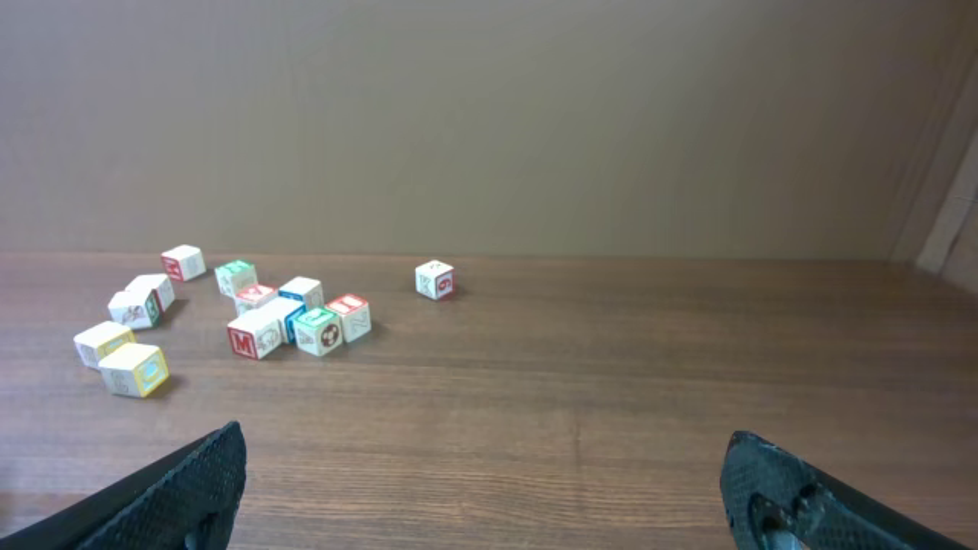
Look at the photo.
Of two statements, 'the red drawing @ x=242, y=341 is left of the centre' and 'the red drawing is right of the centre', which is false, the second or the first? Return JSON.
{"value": "the second"}
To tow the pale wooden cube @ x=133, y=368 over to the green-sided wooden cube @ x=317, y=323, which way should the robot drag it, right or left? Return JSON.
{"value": "right"}
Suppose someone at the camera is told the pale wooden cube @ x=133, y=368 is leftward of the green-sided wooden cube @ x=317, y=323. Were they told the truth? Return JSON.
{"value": "yes"}
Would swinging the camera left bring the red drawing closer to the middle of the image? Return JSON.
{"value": "yes"}
